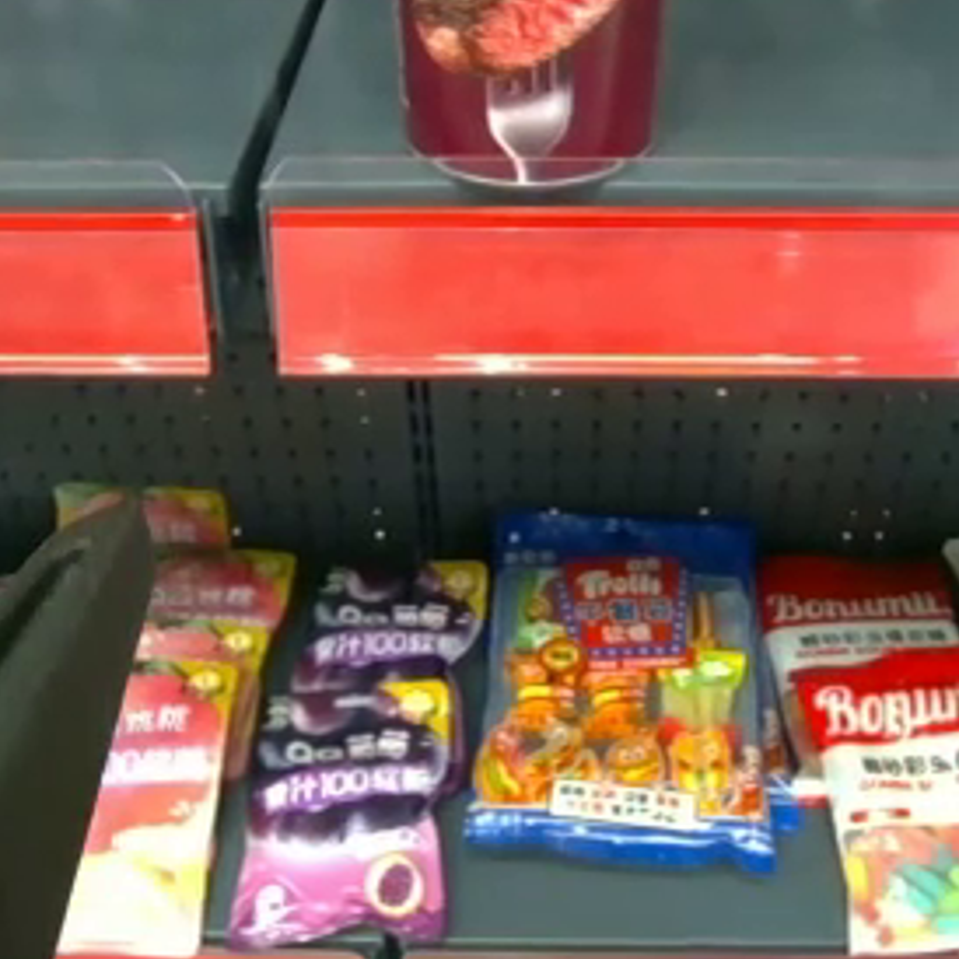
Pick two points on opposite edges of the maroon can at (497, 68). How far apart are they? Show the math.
Actual size ≈ 6.1 cm
Opposite edges: (404, 68), (656, 68)
Apparent size = 656 − 404 = 252 px
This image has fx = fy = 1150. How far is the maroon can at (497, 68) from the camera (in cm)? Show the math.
Distance = focal length × actual size ÷ apparent size = 1150 × 6.1 ÷ 252 = 27.8 cm
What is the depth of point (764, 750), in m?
0.650
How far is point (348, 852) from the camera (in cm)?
61.0
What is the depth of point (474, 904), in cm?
60.7
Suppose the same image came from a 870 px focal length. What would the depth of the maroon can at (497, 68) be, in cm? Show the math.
Distance = focal length × actual size ÷ apparent size = 870 × 6.1 ÷ 252 = 21.1 cm
